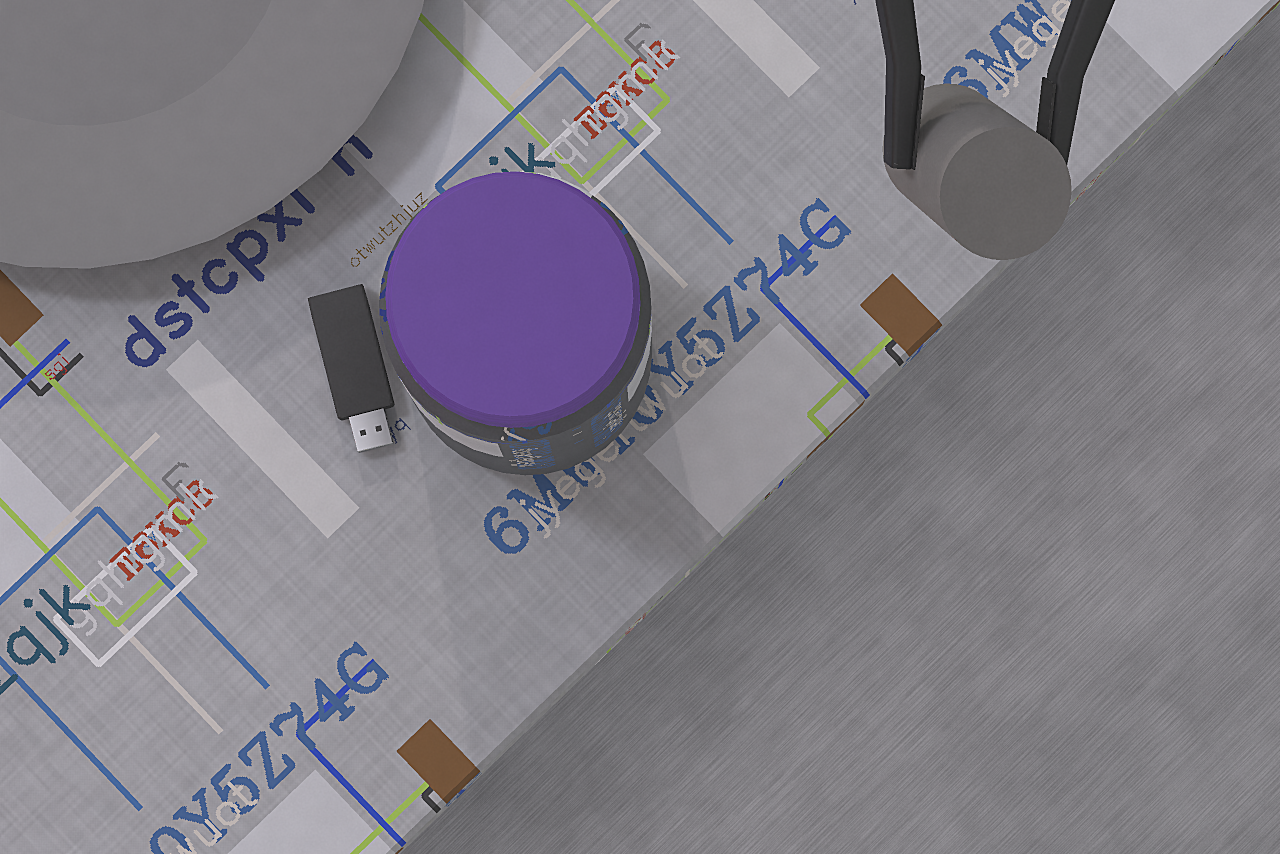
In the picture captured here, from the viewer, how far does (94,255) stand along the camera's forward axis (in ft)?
3.941

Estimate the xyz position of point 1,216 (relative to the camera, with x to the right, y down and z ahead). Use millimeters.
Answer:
(-208, -68, 1208)

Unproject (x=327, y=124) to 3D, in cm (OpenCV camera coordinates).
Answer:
(-10.2, -9.8, 120.8)

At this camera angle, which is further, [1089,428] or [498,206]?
[1089,428]

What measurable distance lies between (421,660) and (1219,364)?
104.8 cm

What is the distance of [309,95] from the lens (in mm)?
1214

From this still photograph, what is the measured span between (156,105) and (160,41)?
0.85 inches

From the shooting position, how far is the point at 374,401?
1211mm

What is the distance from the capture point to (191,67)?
1227 millimetres

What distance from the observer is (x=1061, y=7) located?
123.2cm

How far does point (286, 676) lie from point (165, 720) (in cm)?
4.2

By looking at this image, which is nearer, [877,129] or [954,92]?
[954,92]

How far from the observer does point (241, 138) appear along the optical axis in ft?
3.988

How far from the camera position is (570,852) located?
7.023ft

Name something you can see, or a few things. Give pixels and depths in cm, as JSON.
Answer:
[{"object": "plug", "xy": [354, 364], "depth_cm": 121.3}, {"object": "jar", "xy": [519, 321], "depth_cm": 108.6}]

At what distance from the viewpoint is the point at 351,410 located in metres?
1.211

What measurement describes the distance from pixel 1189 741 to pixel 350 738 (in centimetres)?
102.7

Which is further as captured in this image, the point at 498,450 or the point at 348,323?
the point at 348,323
